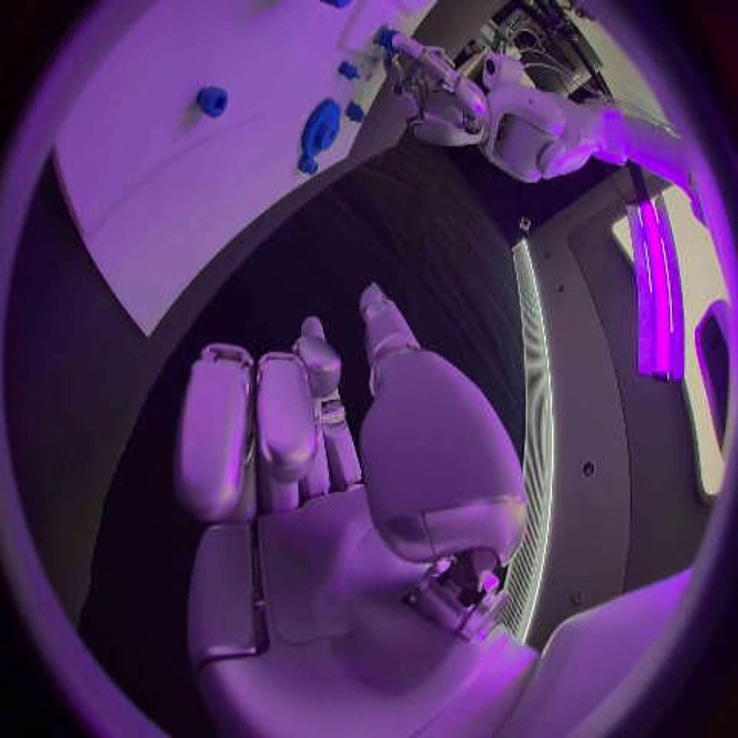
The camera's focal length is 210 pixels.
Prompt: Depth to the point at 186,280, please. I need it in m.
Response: Estimated at 0.16 metres.

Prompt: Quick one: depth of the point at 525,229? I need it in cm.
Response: It's about 205 centimetres away.

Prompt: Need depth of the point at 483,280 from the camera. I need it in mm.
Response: The point at 483,280 sits about 1386 millimetres away.

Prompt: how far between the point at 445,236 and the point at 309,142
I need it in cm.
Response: They're about 132 centimetres apart.

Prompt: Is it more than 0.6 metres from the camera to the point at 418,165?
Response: yes

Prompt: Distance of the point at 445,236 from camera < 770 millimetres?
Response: no

